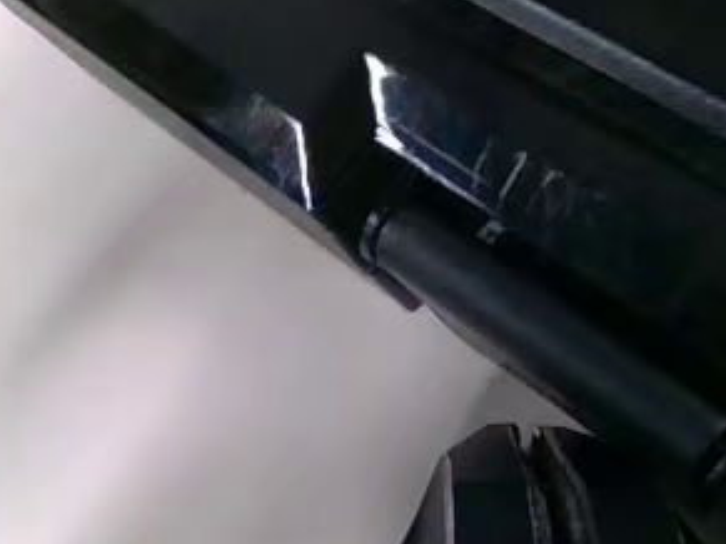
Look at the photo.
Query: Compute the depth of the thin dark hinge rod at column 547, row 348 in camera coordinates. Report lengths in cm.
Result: Approx. 7.6 centimetres.
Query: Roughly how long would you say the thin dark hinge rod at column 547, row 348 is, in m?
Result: Approx. 0.032 metres.
